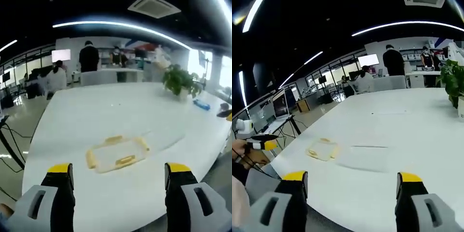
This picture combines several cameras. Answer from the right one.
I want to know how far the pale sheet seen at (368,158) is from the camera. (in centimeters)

32.8 cm

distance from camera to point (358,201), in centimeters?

19.4 cm

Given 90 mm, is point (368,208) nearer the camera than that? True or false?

false

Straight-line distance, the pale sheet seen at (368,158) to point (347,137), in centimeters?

18.1 cm

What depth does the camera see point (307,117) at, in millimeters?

3839 mm

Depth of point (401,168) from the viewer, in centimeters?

24.2 cm

